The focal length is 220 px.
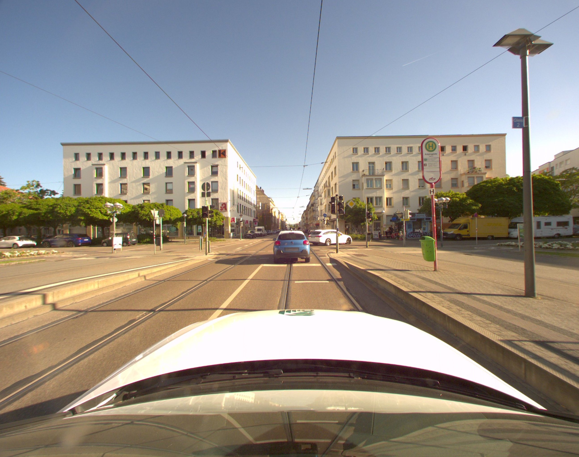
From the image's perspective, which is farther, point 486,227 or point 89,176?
point 89,176

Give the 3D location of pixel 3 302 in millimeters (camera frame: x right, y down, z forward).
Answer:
(-5092, 1299, 3796)

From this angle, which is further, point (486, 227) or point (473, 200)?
point (473, 200)

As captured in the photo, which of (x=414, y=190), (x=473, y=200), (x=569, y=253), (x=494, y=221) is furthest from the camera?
(x=414, y=190)

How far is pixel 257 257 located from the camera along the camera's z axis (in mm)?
12179

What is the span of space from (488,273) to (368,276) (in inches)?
136

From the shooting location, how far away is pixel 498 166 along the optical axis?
3891 cm

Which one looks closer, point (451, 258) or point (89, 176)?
point (451, 258)

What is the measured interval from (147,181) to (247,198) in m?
21.8

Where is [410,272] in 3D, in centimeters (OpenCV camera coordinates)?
(322, 122, 599)

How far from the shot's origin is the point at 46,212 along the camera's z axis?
86.0ft

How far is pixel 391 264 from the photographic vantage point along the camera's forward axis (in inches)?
316

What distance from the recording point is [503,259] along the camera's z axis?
9.99m

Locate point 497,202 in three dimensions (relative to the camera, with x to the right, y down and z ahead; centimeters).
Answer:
(2614, -311, 2774)

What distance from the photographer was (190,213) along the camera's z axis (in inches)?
1138

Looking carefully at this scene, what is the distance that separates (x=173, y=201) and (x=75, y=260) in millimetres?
29108

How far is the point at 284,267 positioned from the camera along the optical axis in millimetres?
8871

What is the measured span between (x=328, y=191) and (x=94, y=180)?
147 ft

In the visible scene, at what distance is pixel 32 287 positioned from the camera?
496 centimetres

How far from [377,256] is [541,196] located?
3235 centimetres

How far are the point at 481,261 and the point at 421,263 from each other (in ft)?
11.3

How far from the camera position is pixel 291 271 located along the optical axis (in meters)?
7.87

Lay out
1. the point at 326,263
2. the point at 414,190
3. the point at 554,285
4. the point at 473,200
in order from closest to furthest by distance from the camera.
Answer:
the point at 554,285 < the point at 326,263 < the point at 473,200 < the point at 414,190
